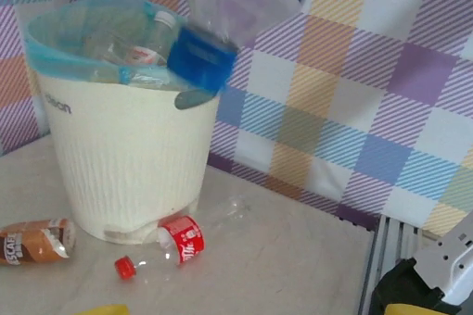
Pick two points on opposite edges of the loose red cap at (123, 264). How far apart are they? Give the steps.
Physical size ≈ 3.1 cm
Endpoints: (121, 257), (129, 278)
Size in the image = √((129 − 121)² + (278 − 257)²) = 22 px
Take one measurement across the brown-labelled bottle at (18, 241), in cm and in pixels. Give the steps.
Physical size ≈ 5.6 cm
Endpoints: (17, 224), (21, 264)
Size in the image = √((21 − 17)² + (264 − 224)²) = 40 px
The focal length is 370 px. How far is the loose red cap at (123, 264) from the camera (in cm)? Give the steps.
Depth = focal length × physical size ÷ size in the image = 370 × 3.1 ÷ 22 = 52.1 cm
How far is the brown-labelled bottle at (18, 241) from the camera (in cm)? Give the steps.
Depth = focal length × physical size ÷ size in the image = 370 × 5.6 ÷ 40 = 51.8 cm
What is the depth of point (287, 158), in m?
0.81
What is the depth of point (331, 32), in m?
0.64
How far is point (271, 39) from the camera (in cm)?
68.9
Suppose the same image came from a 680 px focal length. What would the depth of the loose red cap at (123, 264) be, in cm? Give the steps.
Depth = focal length × physical size ÷ size in the image = 680 × 3.1 ÷ 22 = 95.8 cm
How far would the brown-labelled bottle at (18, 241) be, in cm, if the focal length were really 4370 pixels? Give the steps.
Depth = focal length × physical size ÷ size in the image = 4370 × 5.6 ÷ 40 = 611.8 cm
